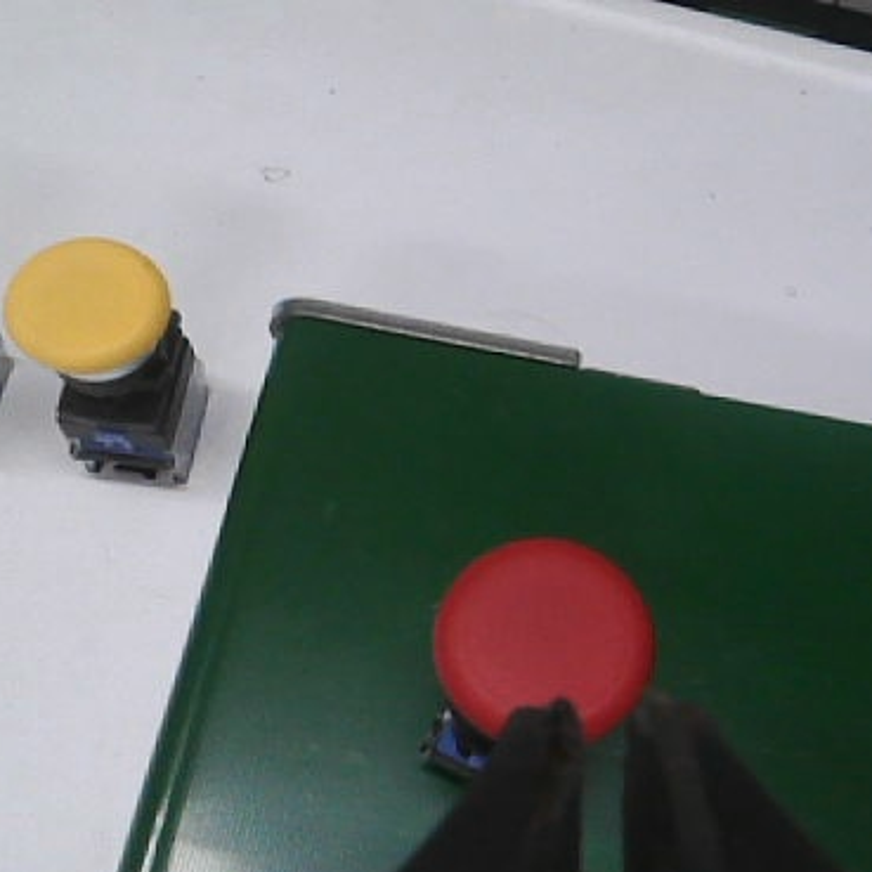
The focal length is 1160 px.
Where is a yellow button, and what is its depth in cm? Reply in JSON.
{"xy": [88, 306], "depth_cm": 28.8}
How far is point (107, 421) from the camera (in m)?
0.32
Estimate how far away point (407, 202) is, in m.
0.40
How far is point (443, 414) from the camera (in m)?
0.30
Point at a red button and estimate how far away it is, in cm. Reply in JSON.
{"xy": [544, 625], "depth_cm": 21.3}
